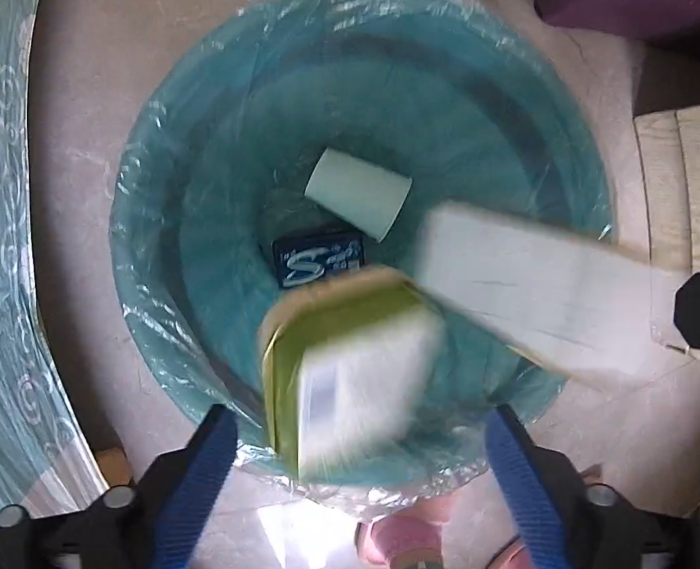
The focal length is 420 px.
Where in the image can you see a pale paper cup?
[360,196]

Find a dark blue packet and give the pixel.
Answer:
(320, 263)

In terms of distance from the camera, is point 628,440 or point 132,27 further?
point 628,440

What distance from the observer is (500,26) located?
0.572 ft

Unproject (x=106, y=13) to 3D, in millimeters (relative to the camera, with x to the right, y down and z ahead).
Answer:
(-291, -333, 356)

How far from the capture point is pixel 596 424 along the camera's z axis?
54.5 centimetres

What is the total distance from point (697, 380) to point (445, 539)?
0.581m

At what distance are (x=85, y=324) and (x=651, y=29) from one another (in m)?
0.812

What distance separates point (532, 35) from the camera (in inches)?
17.51

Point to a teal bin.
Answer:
(171, 270)

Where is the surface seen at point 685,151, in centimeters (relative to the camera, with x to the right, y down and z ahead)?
(44.4, -19.2, 39.9)

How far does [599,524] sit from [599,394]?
0.597m

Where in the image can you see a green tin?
[346,371]

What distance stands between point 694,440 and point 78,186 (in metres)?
1.155

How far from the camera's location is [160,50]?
1.239 ft

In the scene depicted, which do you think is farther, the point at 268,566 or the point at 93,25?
the point at 268,566

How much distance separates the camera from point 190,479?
76 millimetres

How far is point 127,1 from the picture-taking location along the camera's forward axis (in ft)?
1.174

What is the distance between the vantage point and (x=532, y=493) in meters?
0.074

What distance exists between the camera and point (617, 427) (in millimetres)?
557
